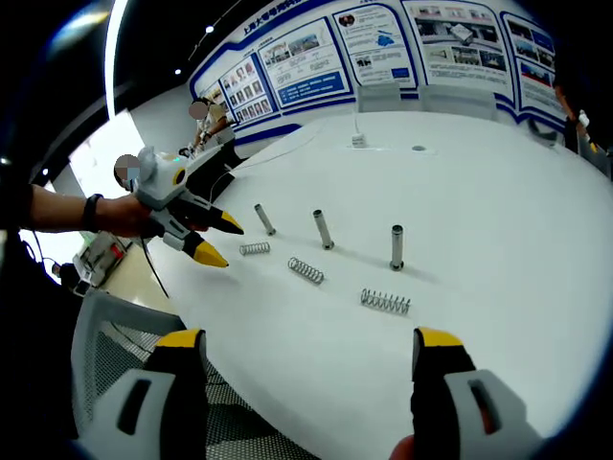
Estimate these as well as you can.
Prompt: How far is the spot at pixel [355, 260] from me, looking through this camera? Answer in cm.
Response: 24.7 cm

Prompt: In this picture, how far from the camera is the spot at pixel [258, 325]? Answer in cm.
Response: 21.7 cm

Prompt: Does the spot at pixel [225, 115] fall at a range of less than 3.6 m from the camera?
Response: yes

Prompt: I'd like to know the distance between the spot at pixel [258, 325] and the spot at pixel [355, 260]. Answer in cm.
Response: 14.4 cm

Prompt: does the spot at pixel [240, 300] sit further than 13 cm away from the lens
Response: yes

